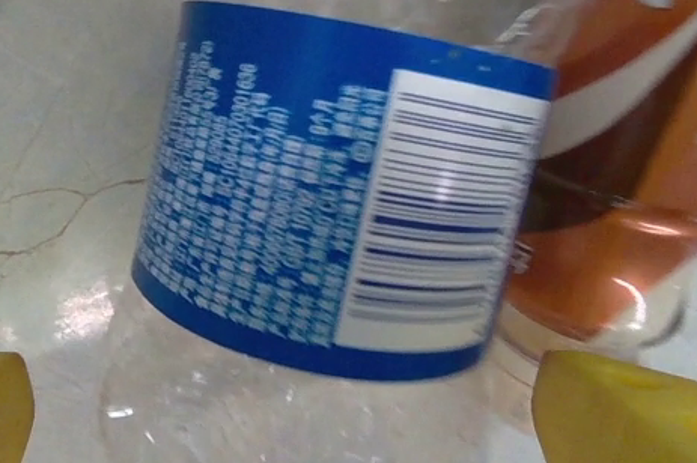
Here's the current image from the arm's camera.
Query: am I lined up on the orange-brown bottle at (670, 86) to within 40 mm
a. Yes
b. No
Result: b
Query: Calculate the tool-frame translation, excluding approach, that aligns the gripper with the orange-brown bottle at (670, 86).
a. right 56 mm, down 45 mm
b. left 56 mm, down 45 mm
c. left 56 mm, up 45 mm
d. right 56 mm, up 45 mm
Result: d
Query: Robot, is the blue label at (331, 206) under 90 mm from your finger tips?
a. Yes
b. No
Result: a
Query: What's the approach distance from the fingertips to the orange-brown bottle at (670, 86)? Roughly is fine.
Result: 12 mm.
